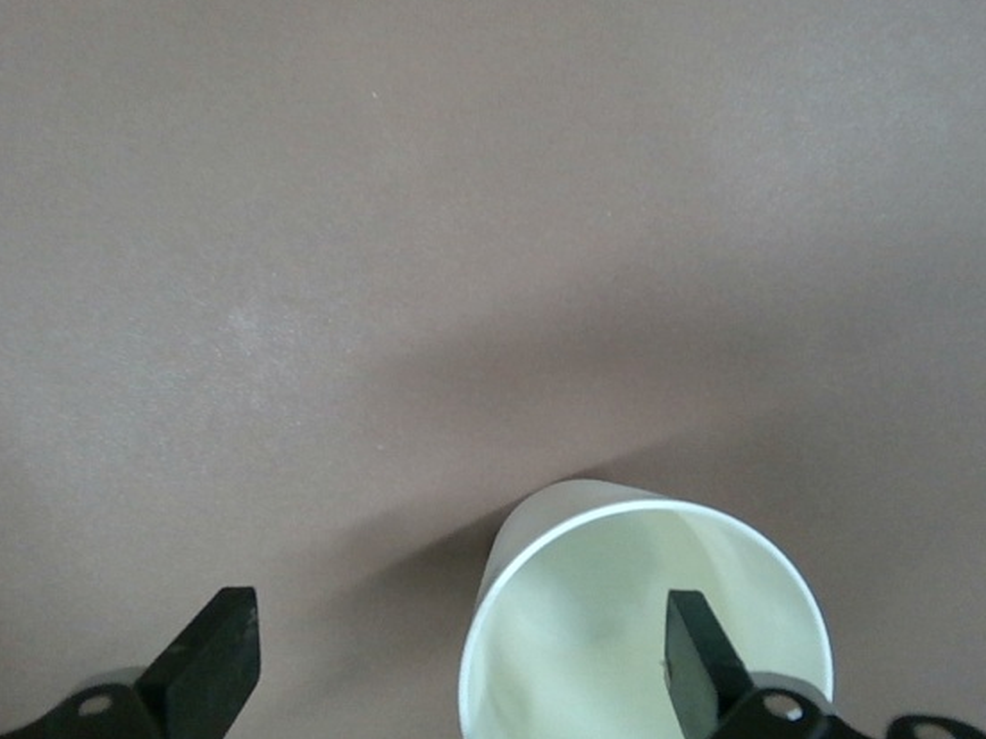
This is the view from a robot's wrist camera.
teleop check: sideways distance from claw to the cup located at (590,682)? (Unit: cm) Use signs: + is left.
Answer: -3.6
